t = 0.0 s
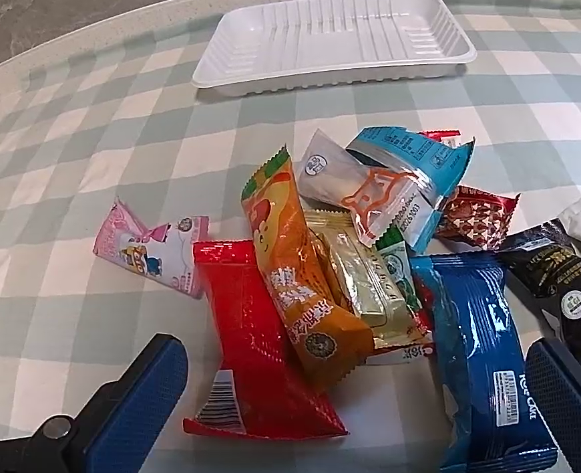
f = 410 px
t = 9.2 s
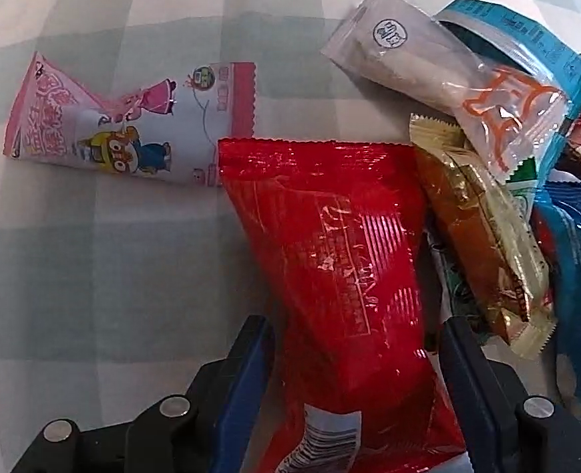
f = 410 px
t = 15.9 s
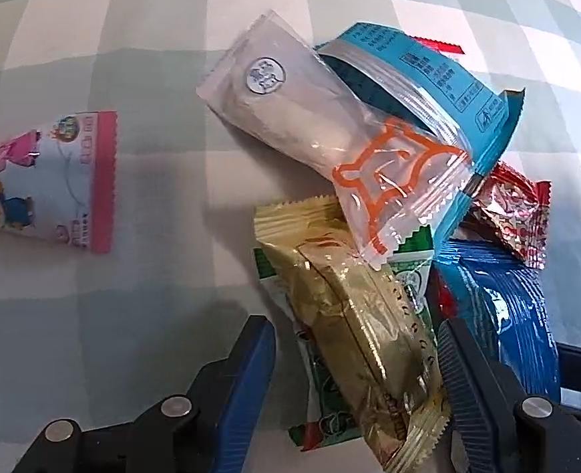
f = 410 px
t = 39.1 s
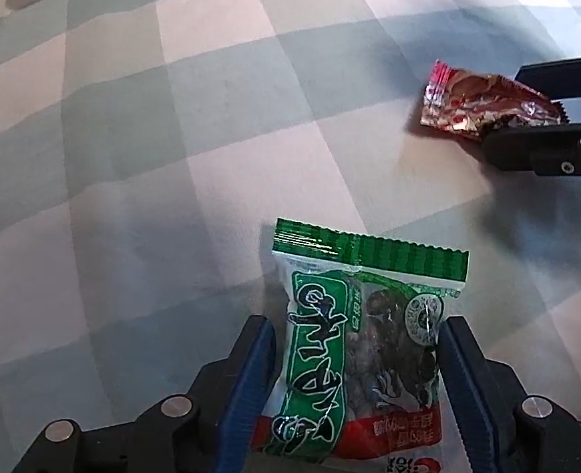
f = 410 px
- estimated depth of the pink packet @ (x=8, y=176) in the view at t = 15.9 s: 136 mm
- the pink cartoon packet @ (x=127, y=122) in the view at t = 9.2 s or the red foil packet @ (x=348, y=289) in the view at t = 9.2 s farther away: the pink cartoon packet
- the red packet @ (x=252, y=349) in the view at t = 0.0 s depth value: 196 mm
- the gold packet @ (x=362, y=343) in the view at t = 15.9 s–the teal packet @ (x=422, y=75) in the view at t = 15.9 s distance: 113 mm
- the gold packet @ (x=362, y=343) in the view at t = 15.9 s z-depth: 122 mm
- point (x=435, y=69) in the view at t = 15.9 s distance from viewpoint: 163 mm
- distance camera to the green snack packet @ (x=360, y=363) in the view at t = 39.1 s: 116 mm
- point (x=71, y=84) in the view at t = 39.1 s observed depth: 170 mm
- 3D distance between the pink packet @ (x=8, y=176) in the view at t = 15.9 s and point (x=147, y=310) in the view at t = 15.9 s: 79 mm
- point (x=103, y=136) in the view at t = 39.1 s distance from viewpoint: 160 mm
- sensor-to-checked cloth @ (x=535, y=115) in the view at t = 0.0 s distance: 322 mm
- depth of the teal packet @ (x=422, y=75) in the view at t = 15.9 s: 160 mm
